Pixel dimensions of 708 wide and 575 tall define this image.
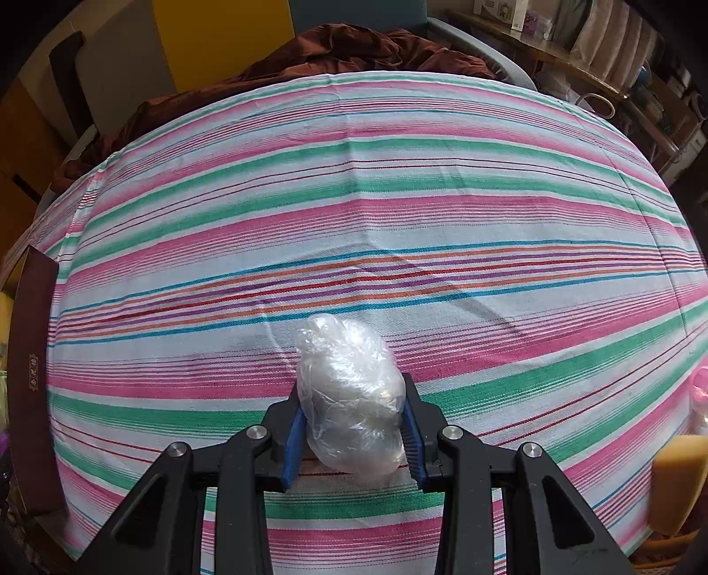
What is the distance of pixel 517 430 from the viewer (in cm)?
11.2

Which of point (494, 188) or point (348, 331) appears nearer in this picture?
point (348, 331)

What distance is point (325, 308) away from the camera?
14.1 centimetres

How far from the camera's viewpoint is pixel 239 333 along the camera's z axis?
0.456 ft

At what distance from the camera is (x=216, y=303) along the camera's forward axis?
14.6 cm

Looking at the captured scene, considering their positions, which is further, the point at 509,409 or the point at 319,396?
the point at 509,409

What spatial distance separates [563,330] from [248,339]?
184 mm

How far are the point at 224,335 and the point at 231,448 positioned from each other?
0.083m

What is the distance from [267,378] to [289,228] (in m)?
0.089

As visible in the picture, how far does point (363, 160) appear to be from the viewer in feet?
0.577

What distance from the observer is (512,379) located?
0.122 metres

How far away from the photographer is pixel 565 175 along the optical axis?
170mm

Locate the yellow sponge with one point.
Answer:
(677, 482)

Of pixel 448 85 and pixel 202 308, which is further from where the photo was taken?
pixel 448 85

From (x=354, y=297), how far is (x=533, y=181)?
17.6 cm

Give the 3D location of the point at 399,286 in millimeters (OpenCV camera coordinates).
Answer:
(25, -12, 143)

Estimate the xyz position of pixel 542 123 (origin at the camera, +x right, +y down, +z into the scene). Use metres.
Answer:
(0.216, -0.211, 0.197)

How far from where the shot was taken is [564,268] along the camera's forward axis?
0.464 ft
